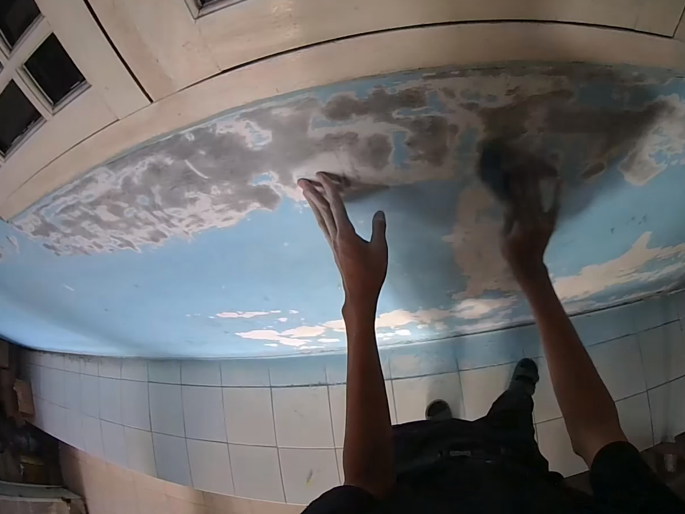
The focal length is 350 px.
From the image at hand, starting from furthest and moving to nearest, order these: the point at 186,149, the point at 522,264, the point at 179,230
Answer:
1. the point at 179,230
2. the point at 522,264
3. the point at 186,149

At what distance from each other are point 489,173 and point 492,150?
0.102 ft

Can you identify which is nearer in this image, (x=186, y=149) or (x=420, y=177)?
(x=186, y=149)

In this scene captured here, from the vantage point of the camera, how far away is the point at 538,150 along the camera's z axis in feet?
1.25

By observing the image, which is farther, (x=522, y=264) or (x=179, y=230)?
(x=179, y=230)

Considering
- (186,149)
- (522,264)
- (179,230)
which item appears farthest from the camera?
(179,230)

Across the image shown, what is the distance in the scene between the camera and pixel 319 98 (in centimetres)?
32.5

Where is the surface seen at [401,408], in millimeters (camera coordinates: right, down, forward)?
(234, 670, 1437)

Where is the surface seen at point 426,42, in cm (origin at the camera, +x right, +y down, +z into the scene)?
(6.3, -18.8, 26.2)

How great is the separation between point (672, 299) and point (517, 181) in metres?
1.71

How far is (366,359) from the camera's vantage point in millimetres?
435

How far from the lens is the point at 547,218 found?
0.43 meters

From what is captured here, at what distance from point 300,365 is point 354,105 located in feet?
4.99

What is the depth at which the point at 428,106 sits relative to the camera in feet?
1.10

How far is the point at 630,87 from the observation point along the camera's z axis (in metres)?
0.26

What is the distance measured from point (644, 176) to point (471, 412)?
50.20 inches

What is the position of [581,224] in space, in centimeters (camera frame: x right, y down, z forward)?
(46.1, -6.3, 57.0)

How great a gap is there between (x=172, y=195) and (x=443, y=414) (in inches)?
52.10

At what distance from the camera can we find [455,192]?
482mm

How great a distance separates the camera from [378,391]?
0.43 metres

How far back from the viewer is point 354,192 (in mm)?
491

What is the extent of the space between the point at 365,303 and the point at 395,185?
0.16 metres

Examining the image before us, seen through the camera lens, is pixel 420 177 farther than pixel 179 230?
No
